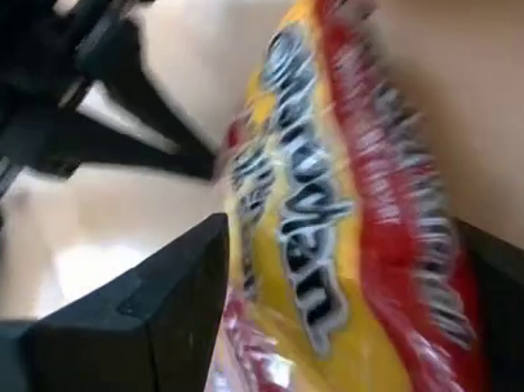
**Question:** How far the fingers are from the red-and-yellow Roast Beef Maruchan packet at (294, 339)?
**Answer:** 2.9cm.

